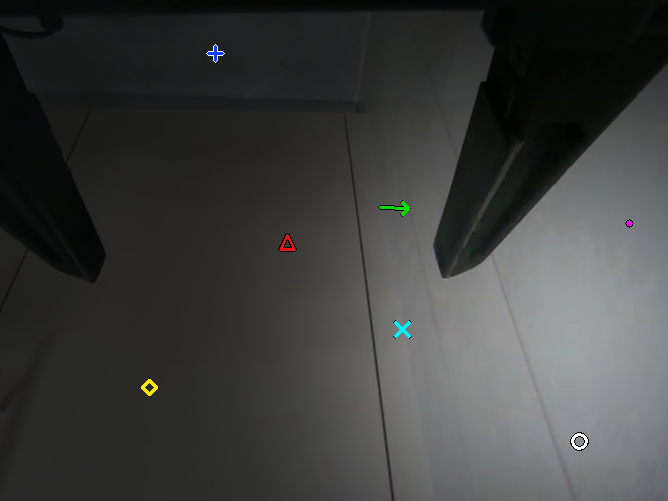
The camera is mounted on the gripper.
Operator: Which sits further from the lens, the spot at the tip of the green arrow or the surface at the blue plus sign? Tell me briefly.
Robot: The surface at the blue plus sign sits farther back.
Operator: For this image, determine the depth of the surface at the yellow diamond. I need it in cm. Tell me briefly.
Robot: Maybe 41.3 cm.
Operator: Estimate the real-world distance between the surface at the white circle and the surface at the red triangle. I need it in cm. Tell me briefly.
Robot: My estimate is 38.1 cm.
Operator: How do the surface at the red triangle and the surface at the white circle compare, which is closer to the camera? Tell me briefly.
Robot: Closer: the surface at the white circle
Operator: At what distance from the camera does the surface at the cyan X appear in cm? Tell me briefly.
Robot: It's about 46.8 cm away.
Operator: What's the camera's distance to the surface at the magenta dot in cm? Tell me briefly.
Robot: The surface at the magenta dot sits about 17.2 cm away.
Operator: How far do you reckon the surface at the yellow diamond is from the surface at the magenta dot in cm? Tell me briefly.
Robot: Best guess: 39.5 cm.
